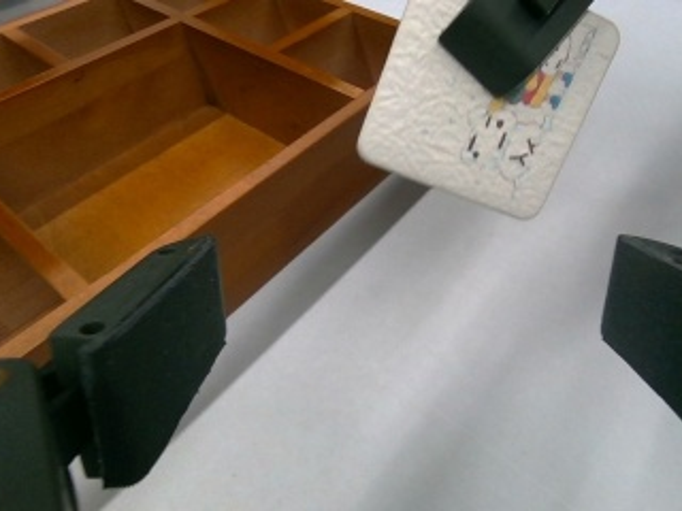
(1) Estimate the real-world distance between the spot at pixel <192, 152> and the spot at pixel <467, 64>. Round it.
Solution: About 0.18m
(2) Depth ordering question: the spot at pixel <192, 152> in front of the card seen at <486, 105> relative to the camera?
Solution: No
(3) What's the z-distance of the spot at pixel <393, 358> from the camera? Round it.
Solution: About 0.17m
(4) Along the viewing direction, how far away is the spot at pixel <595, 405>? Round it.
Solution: About 0.16m
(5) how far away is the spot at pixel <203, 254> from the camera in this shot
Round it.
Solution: About 0.09m
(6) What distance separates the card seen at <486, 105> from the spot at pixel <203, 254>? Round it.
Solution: About 0.08m
